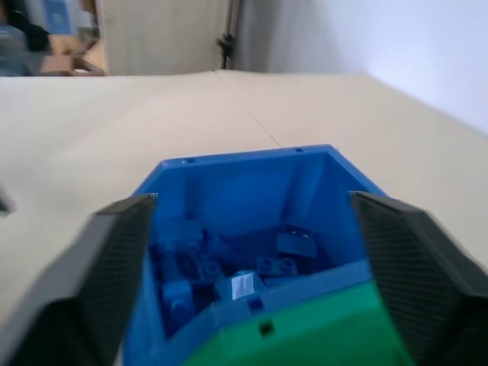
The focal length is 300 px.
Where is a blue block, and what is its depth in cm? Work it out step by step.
Location: (268, 267)
Edge pixels: (256, 266), (296, 266)
Apparent size = 296 − 256 = 40 px
Real size ≈ 3.0 cm
Depth = focal length × real size / apparent size = 300 × 3.0 / 40 = 22.5 cm
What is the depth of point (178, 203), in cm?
21.8
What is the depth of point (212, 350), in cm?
11.4
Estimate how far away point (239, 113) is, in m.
0.491
